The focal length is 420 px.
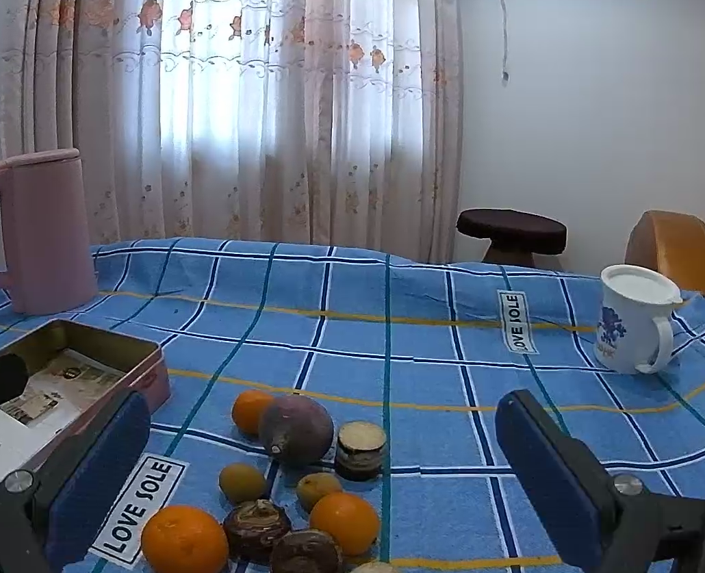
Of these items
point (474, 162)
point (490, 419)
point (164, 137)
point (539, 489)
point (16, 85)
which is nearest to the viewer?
point (539, 489)

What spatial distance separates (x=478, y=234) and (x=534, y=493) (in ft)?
6.885

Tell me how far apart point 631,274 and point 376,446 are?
14.11 inches

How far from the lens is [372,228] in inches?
80.33

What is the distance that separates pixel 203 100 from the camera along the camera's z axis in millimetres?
1221

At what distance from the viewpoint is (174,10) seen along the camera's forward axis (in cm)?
100.2

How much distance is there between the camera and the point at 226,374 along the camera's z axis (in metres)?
0.369

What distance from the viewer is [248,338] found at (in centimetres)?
44.4

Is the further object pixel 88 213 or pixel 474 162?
pixel 474 162

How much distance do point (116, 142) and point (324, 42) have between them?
0.917 metres

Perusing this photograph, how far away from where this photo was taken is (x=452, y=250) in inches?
103.19

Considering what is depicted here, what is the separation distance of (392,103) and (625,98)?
1371 mm

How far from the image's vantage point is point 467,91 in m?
2.399

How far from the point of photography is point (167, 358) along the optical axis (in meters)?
0.385

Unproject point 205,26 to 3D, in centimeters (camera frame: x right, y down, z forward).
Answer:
(-47.0, -85.5, 112.7)

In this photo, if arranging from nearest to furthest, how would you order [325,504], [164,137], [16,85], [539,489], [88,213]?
1. [539,489]
2. [325,504]
3. [16,85]
4. [88,213]
5. [164,137]

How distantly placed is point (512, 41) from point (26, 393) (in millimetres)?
2768

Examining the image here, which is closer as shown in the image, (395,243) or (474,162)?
(395,243)

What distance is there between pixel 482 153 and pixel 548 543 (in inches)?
101.11

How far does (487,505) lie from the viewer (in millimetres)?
237

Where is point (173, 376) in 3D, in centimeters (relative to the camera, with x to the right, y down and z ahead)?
(-16.5, 8.5, 35.9)

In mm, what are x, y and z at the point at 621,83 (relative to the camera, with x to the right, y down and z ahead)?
(1557, -1119, 1825)

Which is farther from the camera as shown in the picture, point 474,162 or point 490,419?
point 474,162
